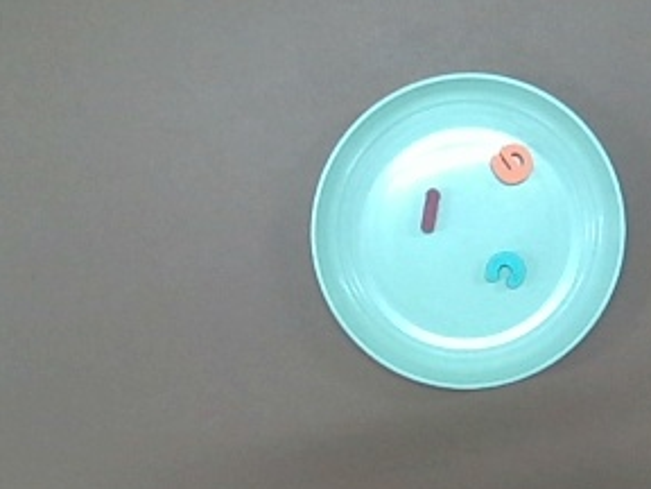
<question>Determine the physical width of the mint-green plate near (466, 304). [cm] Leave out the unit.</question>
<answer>19.6</answer>
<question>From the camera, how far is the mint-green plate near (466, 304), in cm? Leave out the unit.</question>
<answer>57.5</answer>
